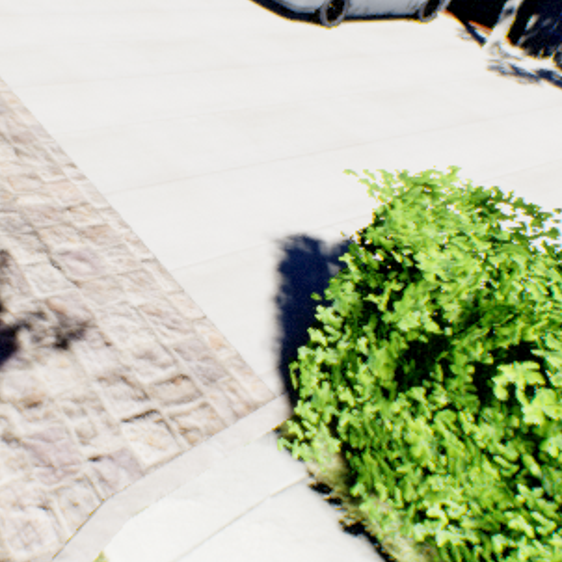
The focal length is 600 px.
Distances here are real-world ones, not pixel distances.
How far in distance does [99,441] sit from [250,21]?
9.61 m

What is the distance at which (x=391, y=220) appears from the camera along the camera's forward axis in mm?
3110

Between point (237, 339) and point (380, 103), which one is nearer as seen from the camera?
point (237, 339)

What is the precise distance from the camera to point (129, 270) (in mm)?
4891

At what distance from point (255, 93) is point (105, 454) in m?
6.26

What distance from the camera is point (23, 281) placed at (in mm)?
4374

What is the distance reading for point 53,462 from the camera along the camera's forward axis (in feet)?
11.1

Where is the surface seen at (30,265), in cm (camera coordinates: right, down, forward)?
(-204, -13, 454)

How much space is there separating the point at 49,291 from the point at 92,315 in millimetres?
410

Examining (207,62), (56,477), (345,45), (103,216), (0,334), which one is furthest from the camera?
(345,45)

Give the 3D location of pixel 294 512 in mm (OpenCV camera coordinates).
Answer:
(45, 1346, 3627)

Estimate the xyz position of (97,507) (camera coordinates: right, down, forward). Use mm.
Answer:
(-1038, 1261, 3249)

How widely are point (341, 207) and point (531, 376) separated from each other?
4.21m

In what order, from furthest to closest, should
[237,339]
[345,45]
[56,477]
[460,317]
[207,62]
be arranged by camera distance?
[345,45] > [207,62] > [237,339] > [56,477] > [460,317]

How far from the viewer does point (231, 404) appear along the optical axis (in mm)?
4168

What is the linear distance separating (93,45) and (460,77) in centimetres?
657

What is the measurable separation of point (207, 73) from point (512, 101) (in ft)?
17.7

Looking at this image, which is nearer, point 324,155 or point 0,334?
point 0,334

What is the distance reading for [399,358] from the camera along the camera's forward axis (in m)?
3.45

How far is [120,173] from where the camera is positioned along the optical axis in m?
5.98

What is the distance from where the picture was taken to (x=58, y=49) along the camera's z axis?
8.03 metres

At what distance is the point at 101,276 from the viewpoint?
4.72 meters
